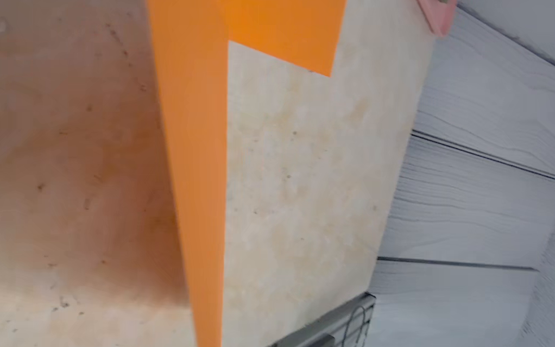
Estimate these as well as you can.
Comparing the point at (311,47) with the point at (287,263), the nearer to the camera is the point at (311,47).
Measured in 3D, the distance from the point at (315,167) to the point at (427,318) is 44.5 centimetres.
Of the point at (285,279) and the point at (427,318), the one nearer the lens is the point at (285,279).
The image puts the point at (315,167) at a depth of 38.7 centimetres.
The point at (233,215) sits 27.8 centimetres from the camera.
